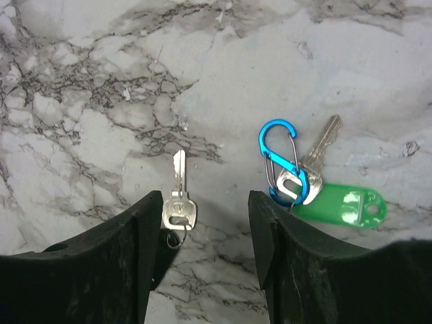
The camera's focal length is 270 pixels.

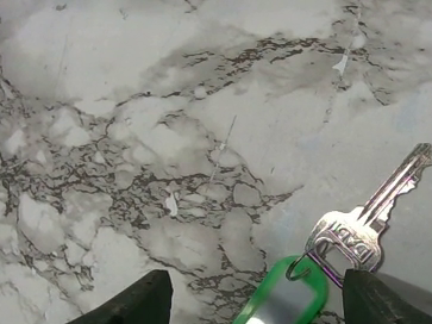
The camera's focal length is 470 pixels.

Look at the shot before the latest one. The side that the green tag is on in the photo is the right.
